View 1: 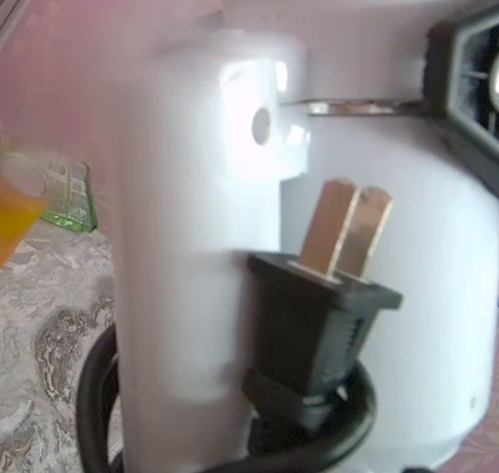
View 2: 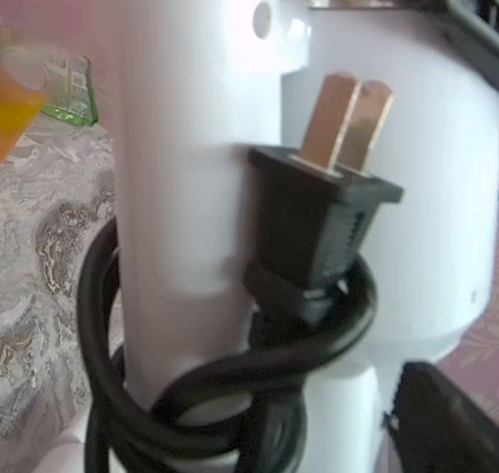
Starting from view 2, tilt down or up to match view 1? up
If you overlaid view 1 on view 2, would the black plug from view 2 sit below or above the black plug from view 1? above
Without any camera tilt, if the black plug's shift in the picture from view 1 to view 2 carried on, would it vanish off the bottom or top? top
